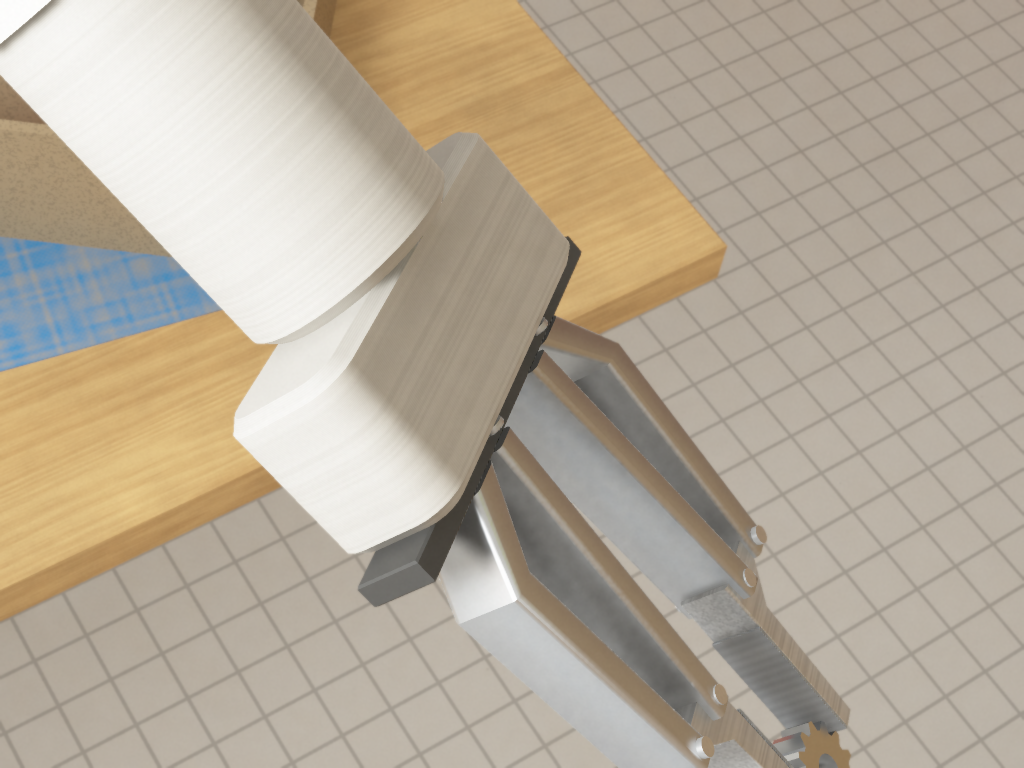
With the spot at pixel (308, 10) set to zero depth, the spot at pixel (971, 388) sits at 44 inches.
With the spot at pixel (686, 597) set to zero depth, the spot at pixel (487, 719) sits at 49 inches.
With the spot at pixel (302, 216) set to zero depth, the spot at pixel (30, 290) sits at 18 inches.
The spot at pixel (1010, 123) sits 85 inches from the camera.
The segment joining the spot at pixel (971, 388) and the spot at pixel (308, 10) has a length of 51 inches.
The estimated distance from the spot at pixel (30, 290) to the spot at pixel (1010, 123) is 64 inches.
In the real scene, the spot at pixel (302, 216) and the spot at pixel (487, 719) are separated by 54 inches, point to point.
